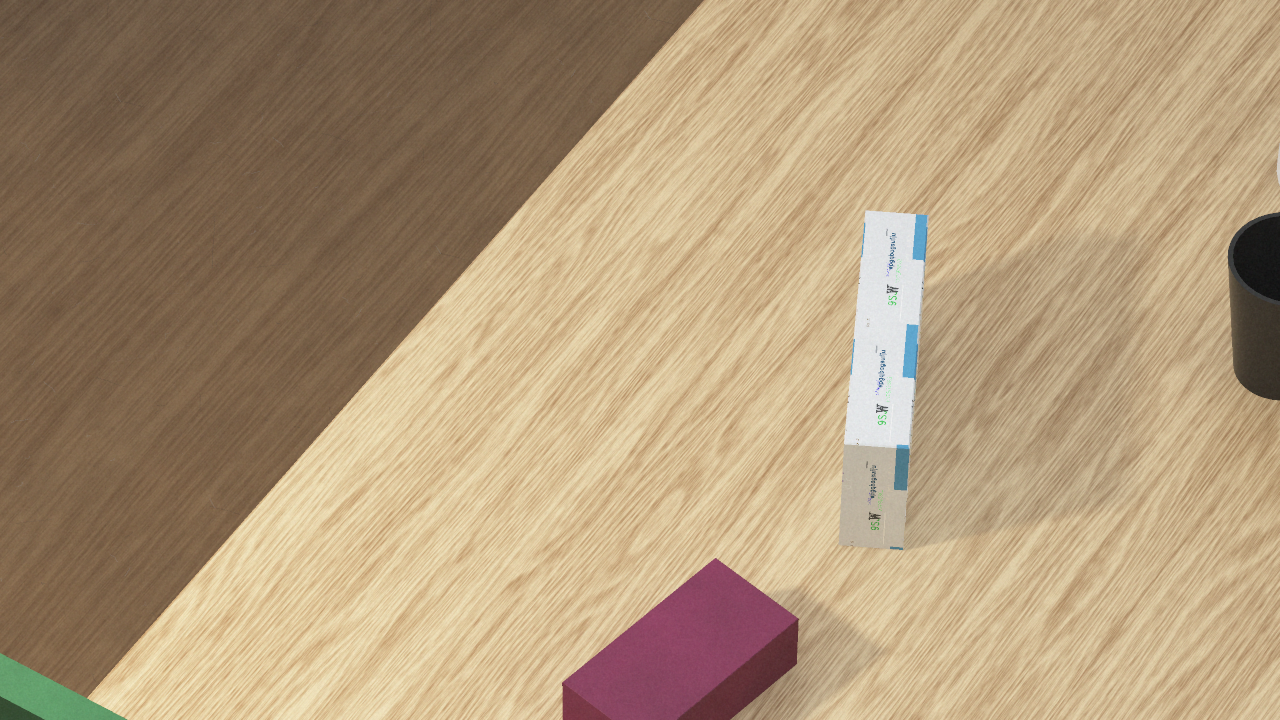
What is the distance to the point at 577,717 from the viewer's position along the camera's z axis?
3089mm

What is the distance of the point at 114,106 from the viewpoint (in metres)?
4.425

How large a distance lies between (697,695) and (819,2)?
574mm

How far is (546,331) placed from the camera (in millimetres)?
3300

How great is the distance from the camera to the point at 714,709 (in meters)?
3.091

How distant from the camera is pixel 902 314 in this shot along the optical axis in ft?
10.475

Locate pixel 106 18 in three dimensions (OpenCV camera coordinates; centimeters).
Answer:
(-41.8, -26.8, 448.9)

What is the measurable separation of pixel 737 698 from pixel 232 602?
289mm

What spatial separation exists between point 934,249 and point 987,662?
1.011 feet

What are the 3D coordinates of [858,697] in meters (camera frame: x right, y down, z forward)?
(0.119, 0.184, 3.125)

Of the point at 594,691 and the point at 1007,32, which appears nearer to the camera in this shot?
the point at 594,691

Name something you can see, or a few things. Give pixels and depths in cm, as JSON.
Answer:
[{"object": "box", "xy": [883, 380], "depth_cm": 316.0}]

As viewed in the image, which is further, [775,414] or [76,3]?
[76,3]

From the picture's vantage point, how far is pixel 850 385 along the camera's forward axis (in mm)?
3158

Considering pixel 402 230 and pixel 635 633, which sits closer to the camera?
pixel 635 633

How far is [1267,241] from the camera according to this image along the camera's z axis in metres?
3.250

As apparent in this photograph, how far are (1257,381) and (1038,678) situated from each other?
0.805ft

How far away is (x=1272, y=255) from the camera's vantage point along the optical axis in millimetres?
3258
